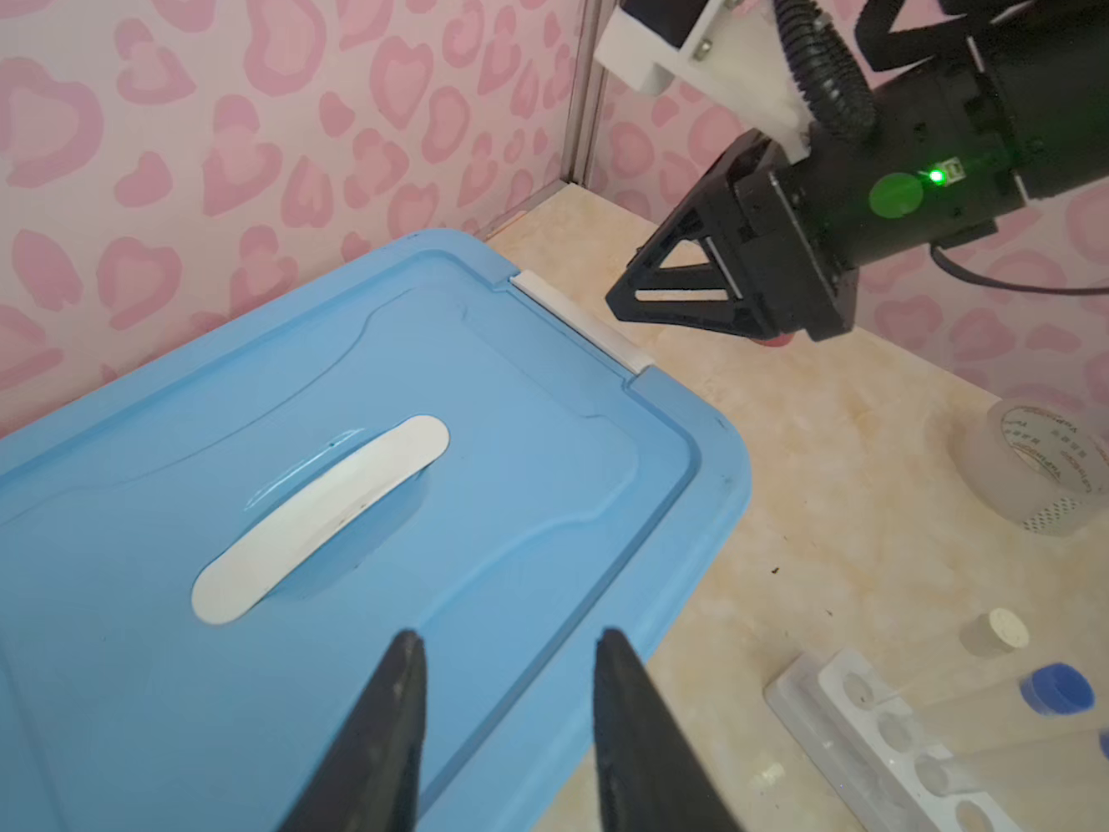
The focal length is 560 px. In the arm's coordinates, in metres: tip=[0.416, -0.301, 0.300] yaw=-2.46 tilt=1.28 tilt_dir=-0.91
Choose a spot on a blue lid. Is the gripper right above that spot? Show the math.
Blue lid: pixel (1057, 690)
Where the gripper would land: (475, 799)
Offset right in the image ≈ 0.227 m
Offset up in the image ≈ 0.034 m
Image right, in the arm's axes = (cos(yaw), sin(yaw)) = (cos(-2.46), sin(-2.46)) = (-0.777, -0.630)
Image up, in the arm's axes = (-sin(yaw), cos(yaw)) = (0.630, -0.777)
Move = offset right * image right + offset up * image up = 0.227 * (-0.777, -0.630) + 0.034 * (0.630, -0.777) = (-0.155, -0.169) m
Target = tip + move = (0.416, -0.301) + (-0.155, -0.169) = (0.261, -0.470) m
Length of the move = sqrt((-0.155)^2 + (-0.169)^2) = 0.229 m
Lined up (within 0.02 m)? 0.229 >= 0.02, so no
